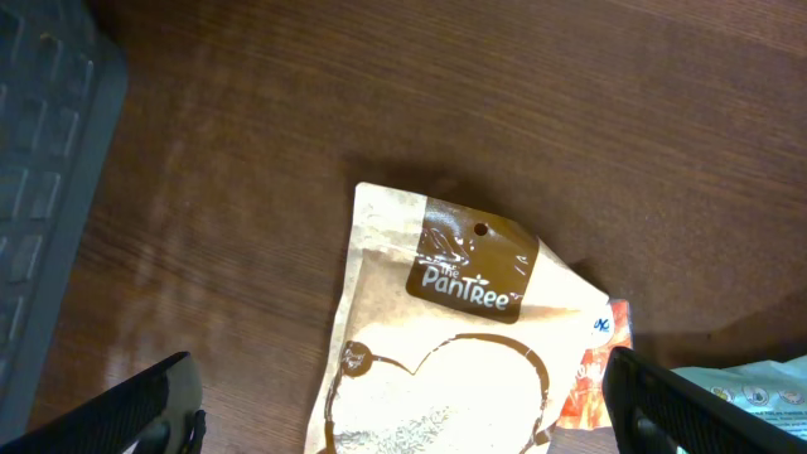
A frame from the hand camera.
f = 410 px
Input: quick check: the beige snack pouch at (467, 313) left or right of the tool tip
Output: Right
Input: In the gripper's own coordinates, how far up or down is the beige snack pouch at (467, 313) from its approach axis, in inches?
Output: Down by 3.2 in
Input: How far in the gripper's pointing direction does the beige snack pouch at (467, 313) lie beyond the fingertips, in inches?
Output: ~5.0 in
